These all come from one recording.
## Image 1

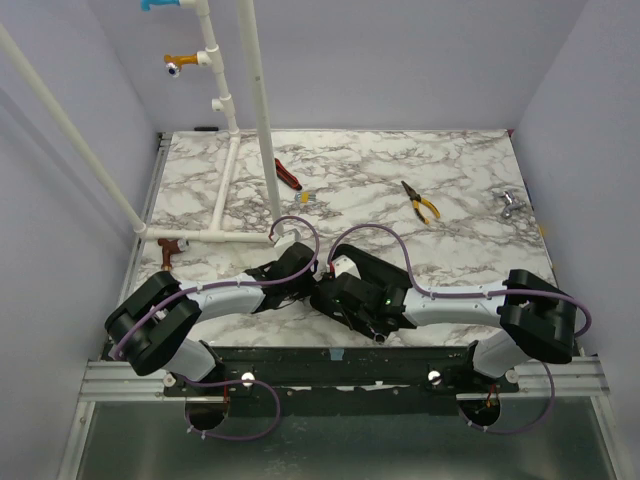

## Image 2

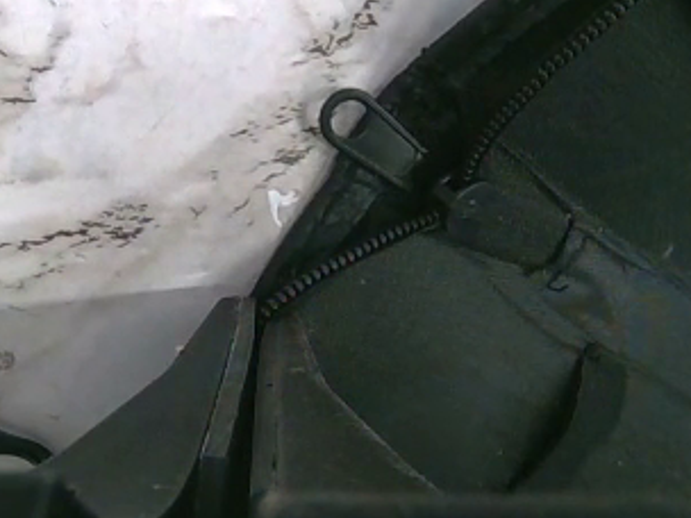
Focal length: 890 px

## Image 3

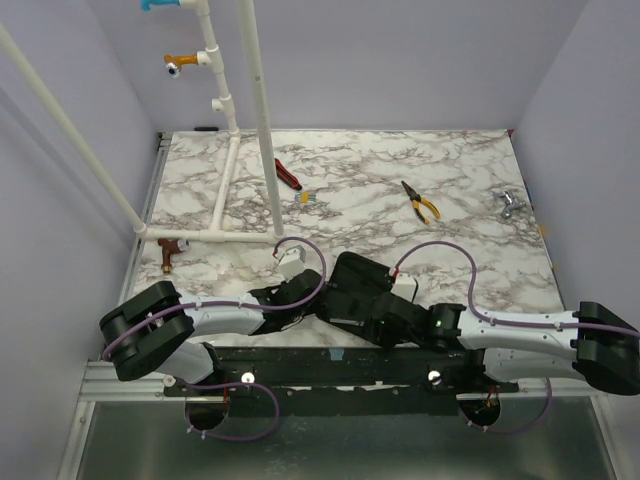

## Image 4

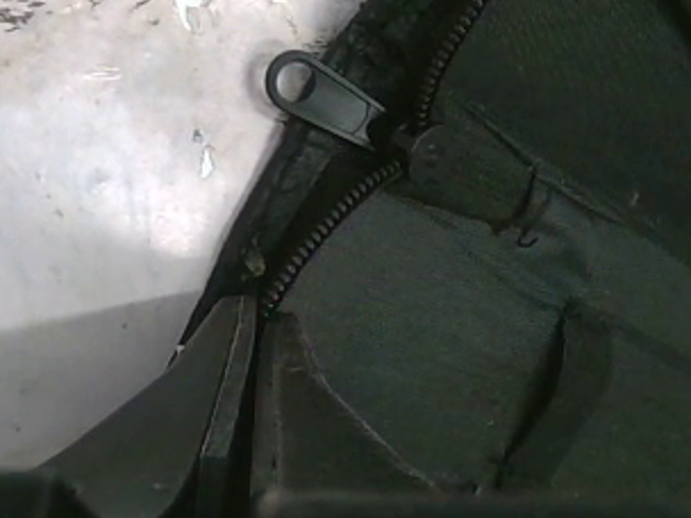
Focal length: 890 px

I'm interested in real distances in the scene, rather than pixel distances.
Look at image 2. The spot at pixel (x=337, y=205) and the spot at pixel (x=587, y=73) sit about 51 millimetres from each other.
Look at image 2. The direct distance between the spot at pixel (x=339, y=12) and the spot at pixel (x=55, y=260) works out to 60 millimetres.
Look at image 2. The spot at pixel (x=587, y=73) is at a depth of 160 millimetres.
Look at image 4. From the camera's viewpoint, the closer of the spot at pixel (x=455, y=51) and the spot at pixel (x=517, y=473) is the spot at pixel (x=455, y=51).
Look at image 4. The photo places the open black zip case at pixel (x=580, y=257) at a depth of 191 millimetres.
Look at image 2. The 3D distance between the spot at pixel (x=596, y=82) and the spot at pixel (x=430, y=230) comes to 40 millimetres.
